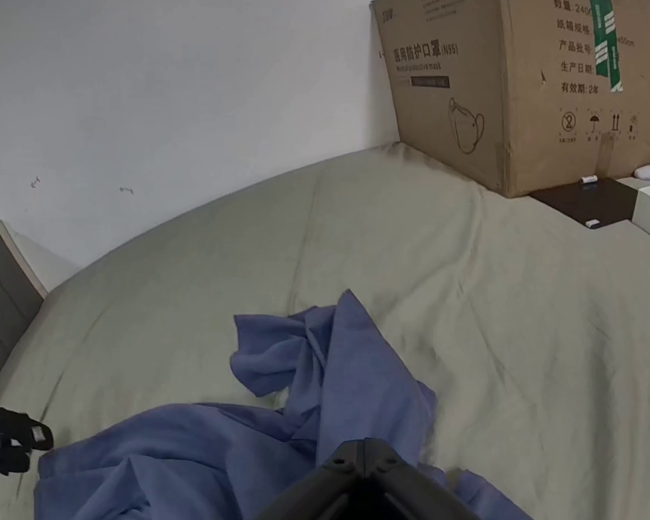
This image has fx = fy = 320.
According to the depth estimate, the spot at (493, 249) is 0.400 metres from the camera.
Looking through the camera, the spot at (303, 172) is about 0.963 metres away.
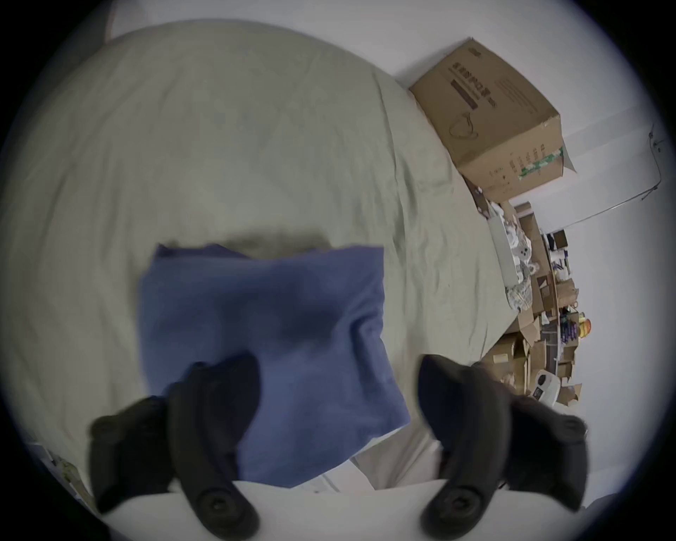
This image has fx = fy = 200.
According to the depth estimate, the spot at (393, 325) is 0.241 metres from the camera.
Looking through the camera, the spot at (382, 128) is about 0.360 metres away.
